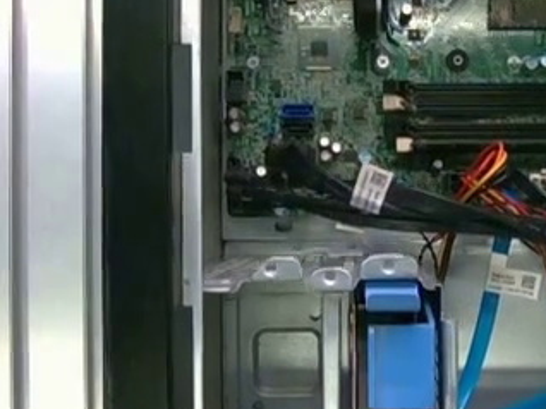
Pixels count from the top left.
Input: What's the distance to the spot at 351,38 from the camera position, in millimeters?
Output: 349 millimeters
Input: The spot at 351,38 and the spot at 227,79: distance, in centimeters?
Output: 6.7 centimeters
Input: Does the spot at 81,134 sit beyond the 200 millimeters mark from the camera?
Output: Yes
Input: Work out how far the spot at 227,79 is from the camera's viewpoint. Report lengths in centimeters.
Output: 34.6 centimeters
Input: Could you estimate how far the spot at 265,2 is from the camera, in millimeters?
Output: 353 millimeters
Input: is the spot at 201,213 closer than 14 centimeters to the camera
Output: No
